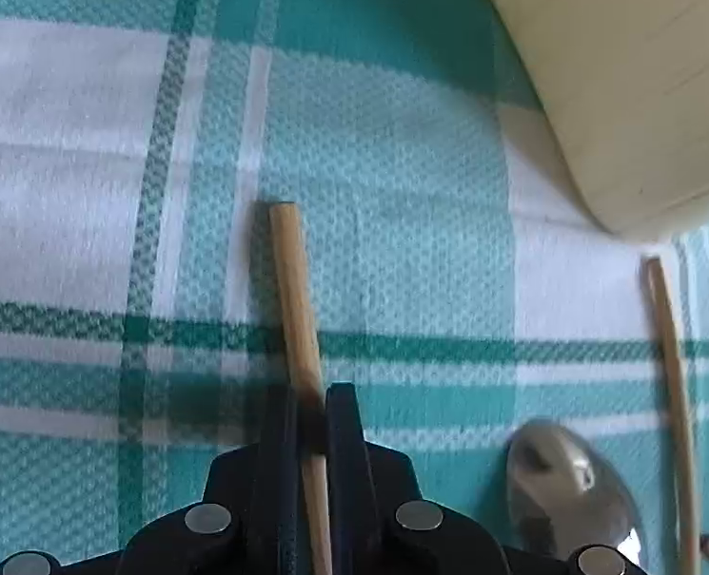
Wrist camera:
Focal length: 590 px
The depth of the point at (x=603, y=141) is 16.1 cm.
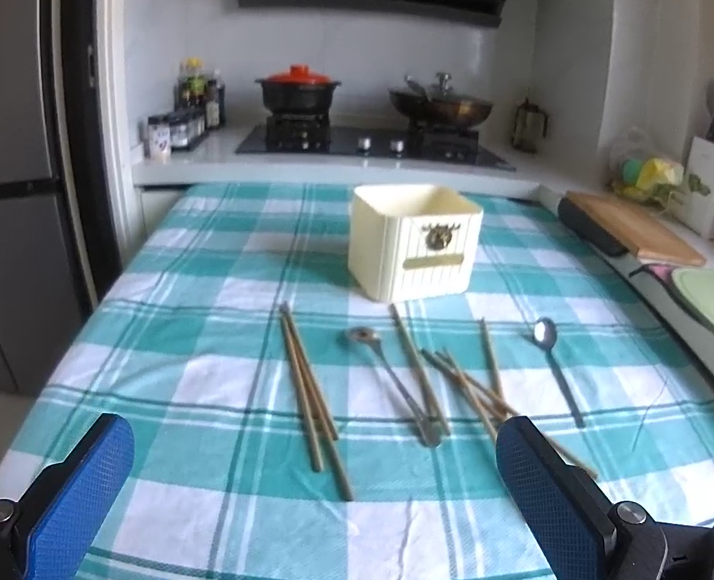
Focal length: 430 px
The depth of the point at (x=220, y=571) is 25.2 cm.
